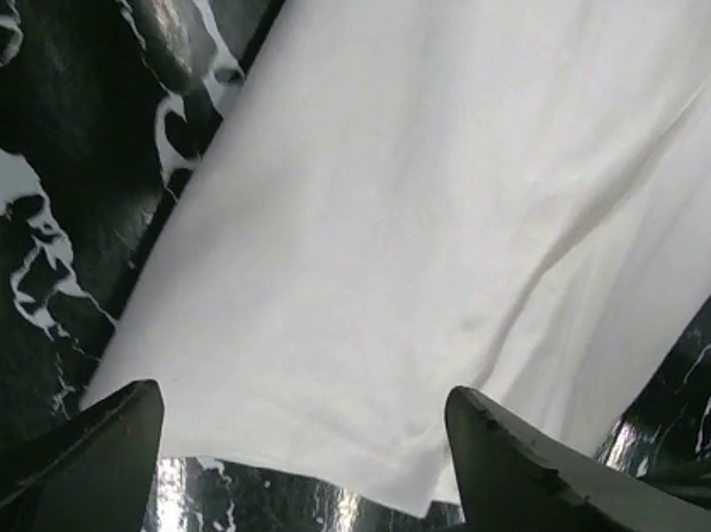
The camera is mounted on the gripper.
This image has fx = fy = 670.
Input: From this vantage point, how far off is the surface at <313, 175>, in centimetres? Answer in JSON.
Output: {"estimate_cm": 20}
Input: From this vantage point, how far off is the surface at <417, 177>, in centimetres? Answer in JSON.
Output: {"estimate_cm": 21}
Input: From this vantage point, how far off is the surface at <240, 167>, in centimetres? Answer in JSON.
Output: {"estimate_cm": 19}
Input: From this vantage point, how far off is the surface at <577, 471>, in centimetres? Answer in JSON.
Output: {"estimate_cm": 9}
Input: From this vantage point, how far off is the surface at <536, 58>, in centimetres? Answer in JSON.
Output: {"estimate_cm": 21}
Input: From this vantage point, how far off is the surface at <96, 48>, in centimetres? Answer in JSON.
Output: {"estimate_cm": 16}
